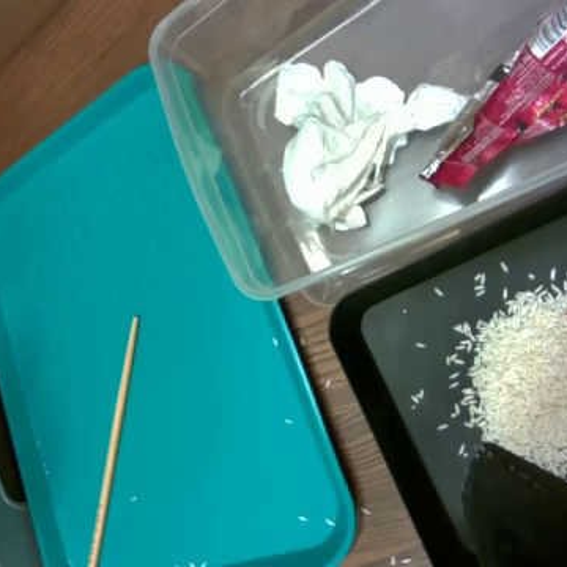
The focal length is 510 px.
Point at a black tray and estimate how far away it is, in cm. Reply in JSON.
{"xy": [542, 238], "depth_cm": 29.5}
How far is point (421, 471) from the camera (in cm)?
32.2
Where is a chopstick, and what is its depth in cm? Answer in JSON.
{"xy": [133, 339], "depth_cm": 43.7}
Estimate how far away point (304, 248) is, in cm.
36.2
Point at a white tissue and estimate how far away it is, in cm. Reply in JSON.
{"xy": [353, 118], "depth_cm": 33.3}
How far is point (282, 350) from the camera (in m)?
0.371
